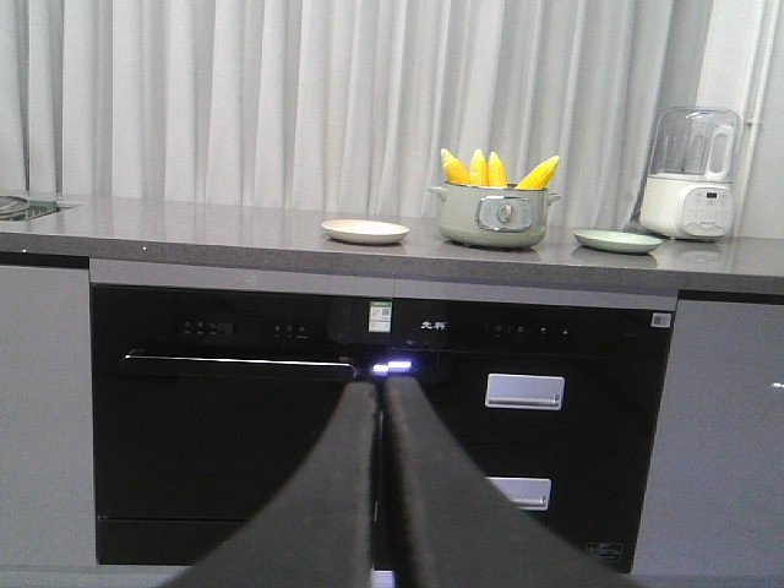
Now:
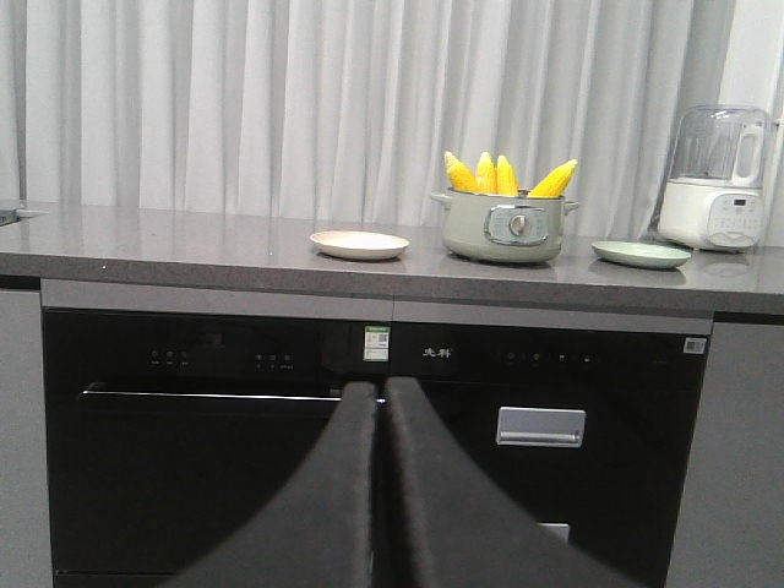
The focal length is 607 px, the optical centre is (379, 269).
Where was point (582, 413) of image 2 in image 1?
[561, 380]
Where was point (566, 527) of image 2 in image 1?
[547, 482]
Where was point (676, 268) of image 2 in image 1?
[649, 253]
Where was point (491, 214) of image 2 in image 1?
[482, 204]
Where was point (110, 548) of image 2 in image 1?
[146, 496]
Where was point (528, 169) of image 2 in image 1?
[519, 165]
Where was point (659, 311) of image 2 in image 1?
[629, 289]
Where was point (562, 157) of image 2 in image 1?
[550, 154]
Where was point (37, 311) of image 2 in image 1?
[86, 287]
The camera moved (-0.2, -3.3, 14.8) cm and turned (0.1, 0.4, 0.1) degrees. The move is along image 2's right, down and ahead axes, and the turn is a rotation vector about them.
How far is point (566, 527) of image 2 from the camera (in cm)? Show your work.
Match in image 1: (547, 482)
Lens distortion: small
Corrected for the turn = (547, 482) rotated by (-0.1, -0.4, -0.1) degrees = (543, 482)
Shift in y = 482 − 527 = -45 px
Pixels from centre = 482 − 269 = 213 px
Depth = (focal length × move down − pixels from centre × move ahead) ÷ shift = (607 × (-3.3) − 213 × 14.8) ÷ (-45) = (-2003.1 − 3152.4) ÷ (-45) = -5155.5 ÷ (-45) = 114.6 cm
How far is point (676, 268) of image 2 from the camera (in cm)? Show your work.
Match in image 1: (649, 253)
Lens distortion: small
Corrected for the turn = (649, 253) rotated by (-0.1, -0.4, -0.1) degrees = (644, 254)
Shift in x = 644 − 676 = -32 px
Pixels from centre = 644 − 379 = 265 px
Depth = (focal length × move right − pixels from centre × move ahead) ÷ shift = (607 × (-0.2) − 265 × 14.8) ÷ (-32) = (-121.4 − 3922) ÷ (-32) = -4043.4 ÷ (-32) = 126.4 cm
